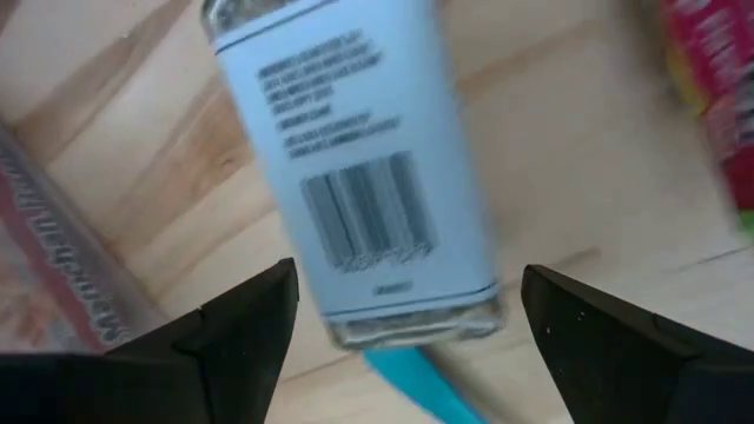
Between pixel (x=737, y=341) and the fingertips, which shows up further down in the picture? pixel (x=737, y=341)
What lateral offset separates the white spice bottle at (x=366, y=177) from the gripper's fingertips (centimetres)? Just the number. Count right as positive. -1.3
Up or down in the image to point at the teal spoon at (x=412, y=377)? down
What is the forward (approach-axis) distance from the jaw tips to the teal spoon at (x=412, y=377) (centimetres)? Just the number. 0.8
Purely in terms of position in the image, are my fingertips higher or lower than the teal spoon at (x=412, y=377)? higher
